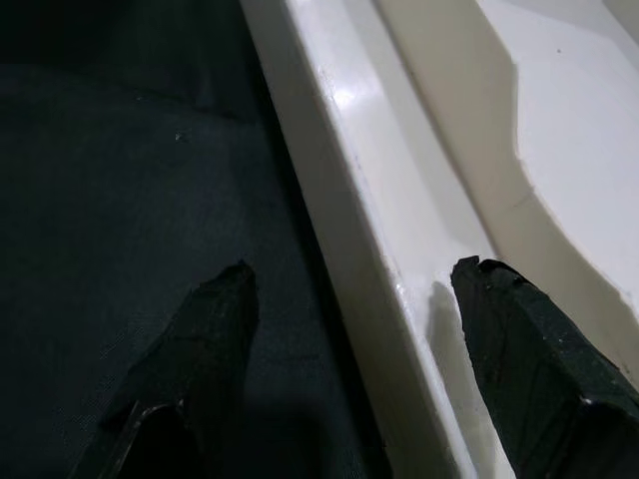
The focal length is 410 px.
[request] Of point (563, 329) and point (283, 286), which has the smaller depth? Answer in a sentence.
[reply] Between point (563, 329) and point (283, 286), the one more in the foreground is point (563, 329).
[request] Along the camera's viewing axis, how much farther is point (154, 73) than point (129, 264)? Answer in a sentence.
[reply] Along the viewing axis, point (154, 73) lies beyond point (129, 264) by 3.3 centimetres.
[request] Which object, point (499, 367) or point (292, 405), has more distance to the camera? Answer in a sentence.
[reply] Of point (499, 367) and point (292, 405), the camera is farther from point (292, 405).
